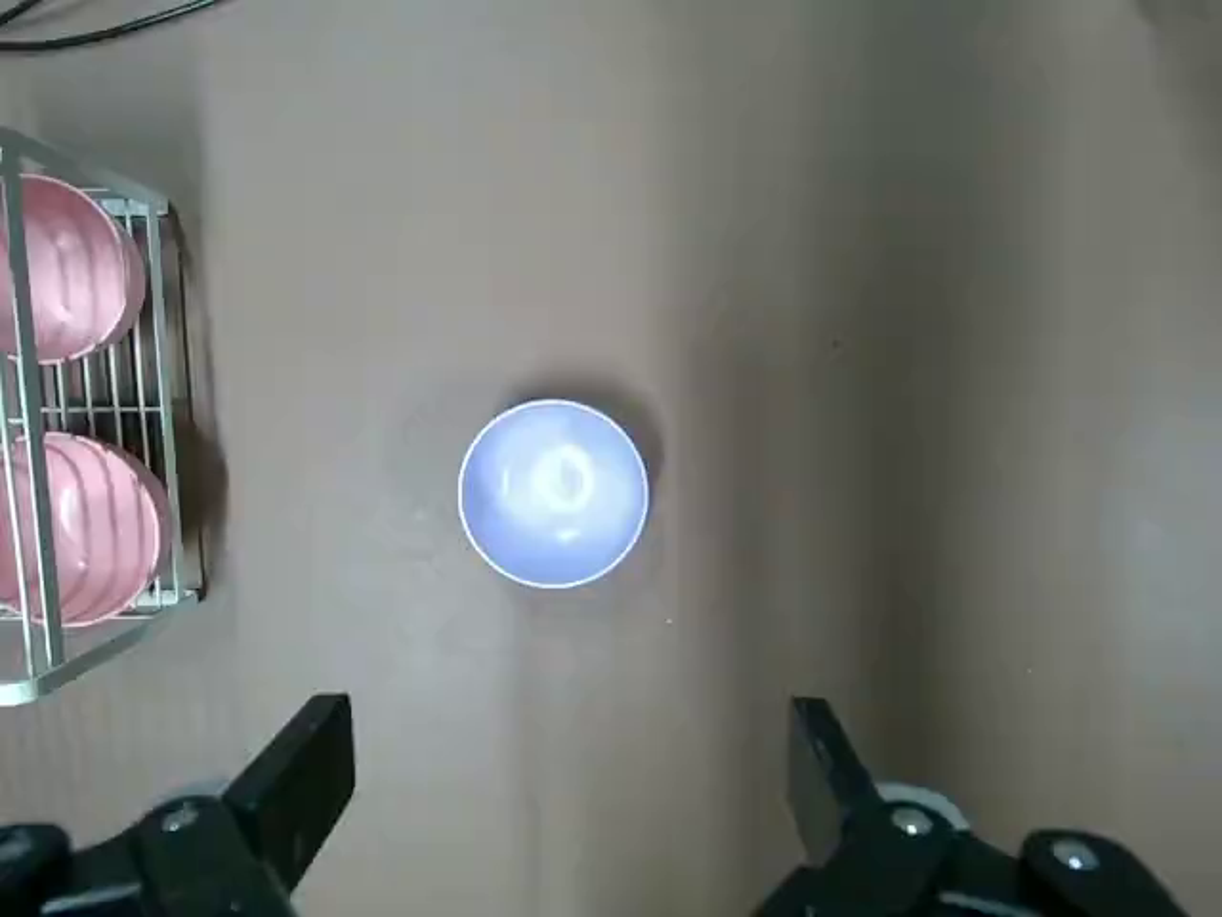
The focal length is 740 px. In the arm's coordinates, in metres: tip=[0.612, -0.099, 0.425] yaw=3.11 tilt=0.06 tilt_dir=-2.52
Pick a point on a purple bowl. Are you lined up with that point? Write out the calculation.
Purple bowl: pixel (554, 490)
Where the gripper would land: (587, 487)
Offset right in the image: about -0.025 m
Offset up in the image: about -0.002 m
Image right, in the arm's axes = (cos(yaw), sin(yaw)) = (cos(3.11), sin(3.11)) = (-1.000, 0.032)
Image up, in the arm's axes = (-sin(yaw), cos(yaw)) = (-0.032, -1.000)
Move = offset right * image right + offset up * image up = -0.025 * (-1.000, 0.032) + (-0.002) * (-0.032, -1.000) = (0.025, 0.001) m
Target = tip + move = (0.612, -0.099) + (0.025, 0.001) = (0.637, -0.098) m
Distance to move = sqrt(0.025^2 + 0.001^2) = 0.025 m
Lined up (within 0.02 m)? 0.025 >= 0.02, so no
